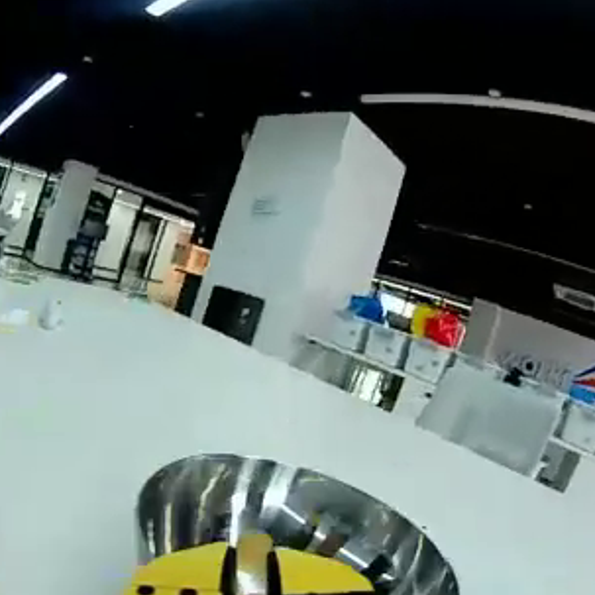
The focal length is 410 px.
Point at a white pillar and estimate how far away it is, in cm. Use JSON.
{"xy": [311, 207], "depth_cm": 294.8}
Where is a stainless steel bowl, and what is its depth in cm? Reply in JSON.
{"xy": [211, 497], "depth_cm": 27.4}
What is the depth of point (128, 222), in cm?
573.9
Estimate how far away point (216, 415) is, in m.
0.665
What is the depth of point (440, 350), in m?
2.224
